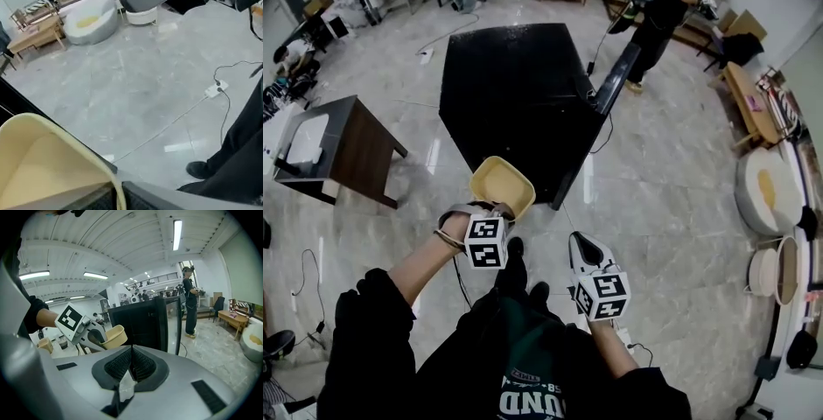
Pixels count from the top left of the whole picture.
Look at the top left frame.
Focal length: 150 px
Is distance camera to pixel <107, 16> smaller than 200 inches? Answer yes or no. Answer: yes
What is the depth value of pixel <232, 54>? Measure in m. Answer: about 1.422 metres
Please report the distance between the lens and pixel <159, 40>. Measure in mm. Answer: about 1751 millimetres
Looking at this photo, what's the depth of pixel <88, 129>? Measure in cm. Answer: about 123.0 centimetres
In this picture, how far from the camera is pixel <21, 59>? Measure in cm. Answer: about 231.8 centimetres
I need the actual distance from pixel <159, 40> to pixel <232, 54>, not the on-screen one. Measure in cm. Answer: about 86.2 centimetres
